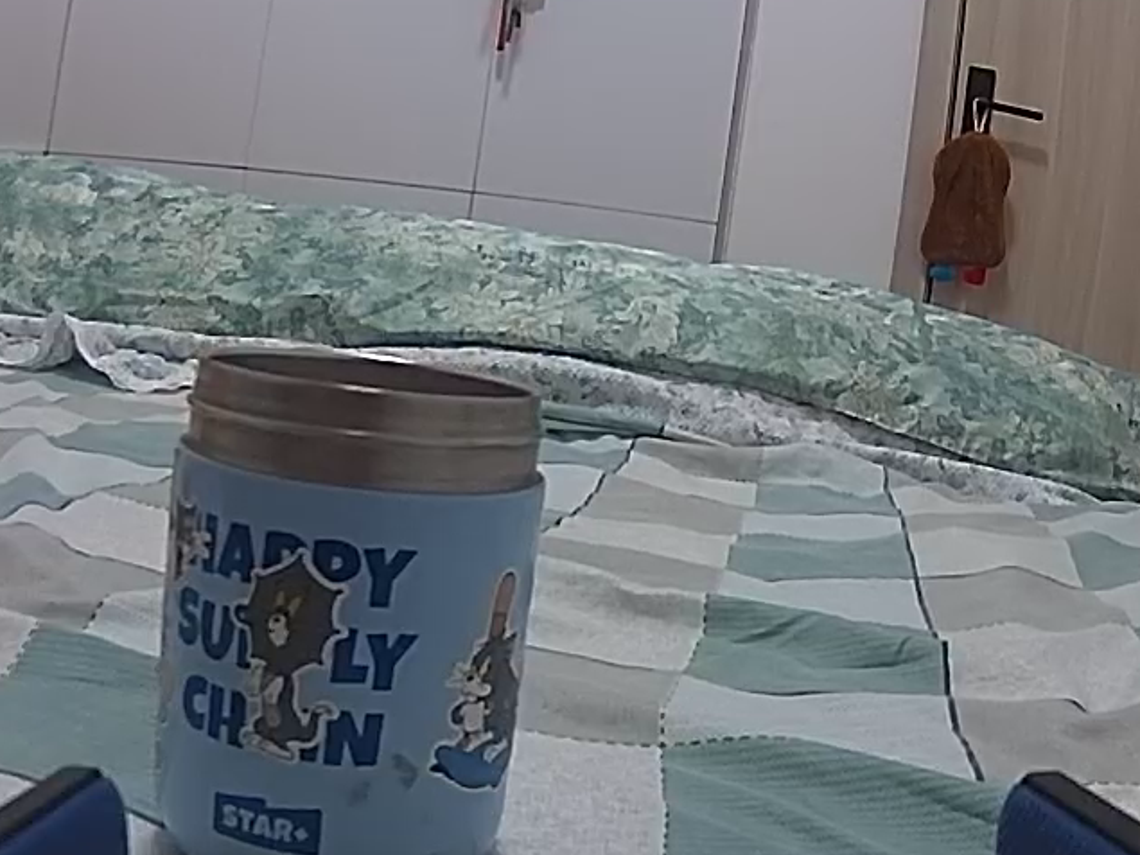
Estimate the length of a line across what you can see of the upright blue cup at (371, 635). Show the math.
Actual size ≈ 7.7 cm
Edges: (164, 612), (524, 652)
Size in the image = √((524 − 164)² + (652 − 612)²) = 362 px
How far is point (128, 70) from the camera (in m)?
2.352
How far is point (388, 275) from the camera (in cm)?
117.0
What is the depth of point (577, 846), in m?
0.318
